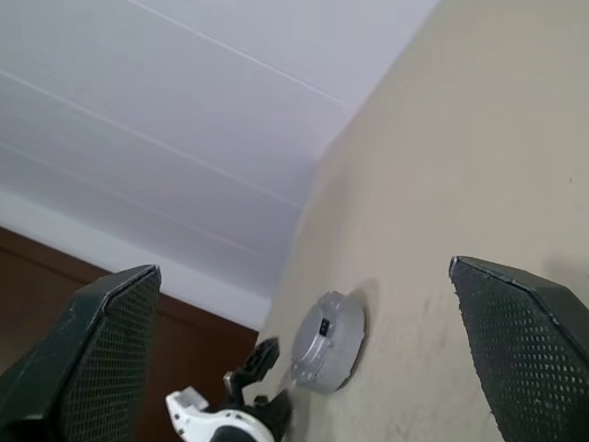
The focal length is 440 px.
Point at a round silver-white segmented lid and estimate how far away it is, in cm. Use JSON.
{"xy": [330, 337], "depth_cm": 36.2}
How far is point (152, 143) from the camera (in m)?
0.937
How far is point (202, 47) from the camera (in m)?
0.775
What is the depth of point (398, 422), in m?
0.267
